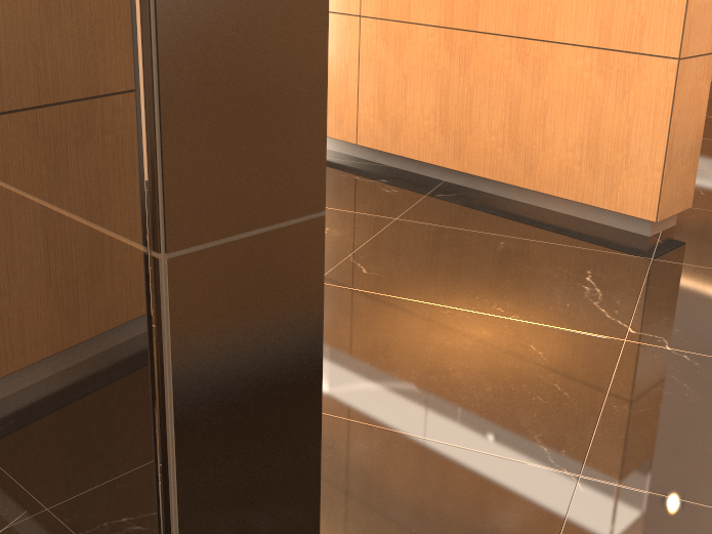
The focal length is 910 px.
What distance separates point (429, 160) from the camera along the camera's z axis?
556 cm

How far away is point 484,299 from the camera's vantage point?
3863 mm

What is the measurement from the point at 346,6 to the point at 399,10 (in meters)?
0.45

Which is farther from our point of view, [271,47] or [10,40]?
[271,47]

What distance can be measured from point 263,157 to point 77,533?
2.48 feet

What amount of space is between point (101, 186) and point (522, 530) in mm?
1506

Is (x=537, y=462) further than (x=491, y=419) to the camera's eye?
No

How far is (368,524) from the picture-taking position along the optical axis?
243 centimetres

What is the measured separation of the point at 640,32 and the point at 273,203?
3.22 metres

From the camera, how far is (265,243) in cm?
180

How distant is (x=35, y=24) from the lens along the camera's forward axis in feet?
4.36

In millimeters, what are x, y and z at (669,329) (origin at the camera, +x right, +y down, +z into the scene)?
(1260, 251, 3627)

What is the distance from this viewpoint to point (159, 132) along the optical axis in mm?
1552

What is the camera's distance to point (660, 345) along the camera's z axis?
3.48 m

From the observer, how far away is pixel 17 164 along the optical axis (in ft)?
4.47

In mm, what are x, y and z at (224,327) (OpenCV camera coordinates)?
(-254, 117, 1779)

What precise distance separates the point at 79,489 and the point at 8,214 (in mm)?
534

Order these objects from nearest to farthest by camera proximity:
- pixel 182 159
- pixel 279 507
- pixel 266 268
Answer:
1. pixel 182 159
2. pixel 266 268
3. pixel 279 507

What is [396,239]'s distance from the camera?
14.9ft

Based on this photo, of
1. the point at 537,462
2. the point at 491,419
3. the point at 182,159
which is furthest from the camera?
the point at 491,419

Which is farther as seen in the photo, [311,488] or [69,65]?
[311,488]

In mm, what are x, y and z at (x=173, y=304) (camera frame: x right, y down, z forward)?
(-332, 69, 1673)

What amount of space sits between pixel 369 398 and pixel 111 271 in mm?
1619
